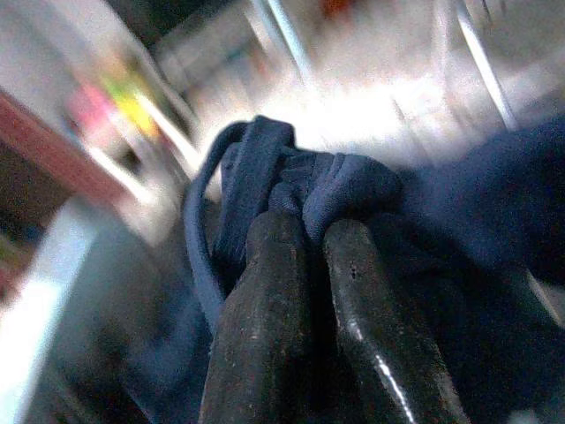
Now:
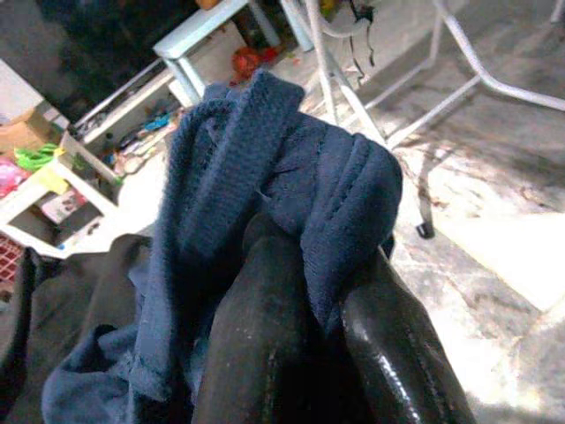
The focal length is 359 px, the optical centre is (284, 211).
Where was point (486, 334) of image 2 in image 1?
out of view
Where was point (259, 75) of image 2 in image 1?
moved
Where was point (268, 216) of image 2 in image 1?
moved
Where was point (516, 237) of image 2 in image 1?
out of view
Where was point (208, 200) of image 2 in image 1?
moved
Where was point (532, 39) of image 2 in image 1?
out of view
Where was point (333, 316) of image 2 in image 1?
on the gripper
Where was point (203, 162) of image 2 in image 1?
moved
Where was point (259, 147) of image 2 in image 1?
moved
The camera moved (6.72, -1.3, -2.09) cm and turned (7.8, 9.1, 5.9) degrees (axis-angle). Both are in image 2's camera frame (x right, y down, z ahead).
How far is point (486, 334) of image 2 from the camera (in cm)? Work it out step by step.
Same point in image 1: out of view, so can't triangulate
Depth by eye ≈ 67.9 cm
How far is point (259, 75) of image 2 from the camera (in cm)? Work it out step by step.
Same point in image 1: it moved, so can't triangulate
Depth by eye ≈ 7.5 cm
